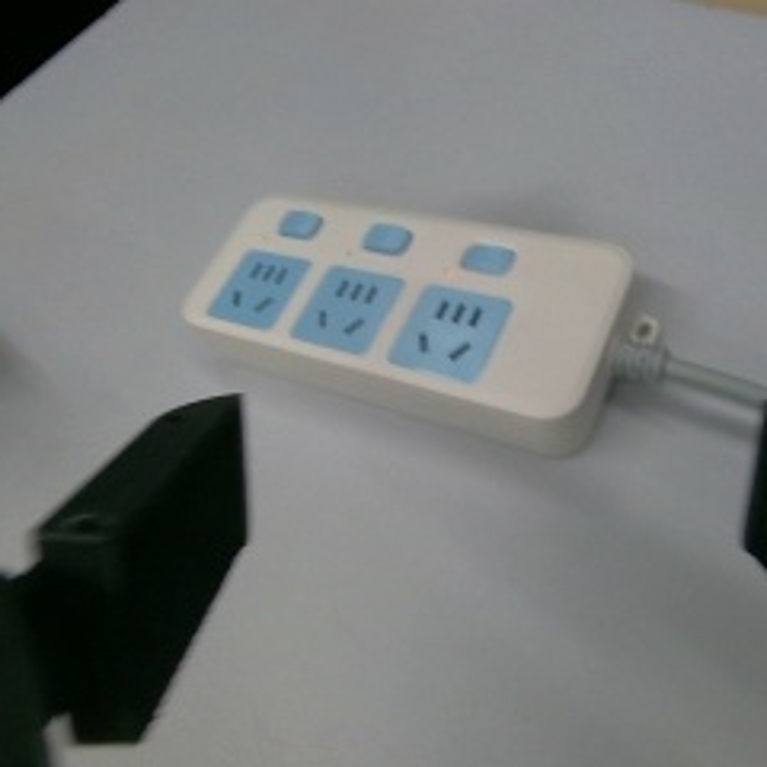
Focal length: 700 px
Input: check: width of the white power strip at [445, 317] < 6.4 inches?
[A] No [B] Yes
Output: B
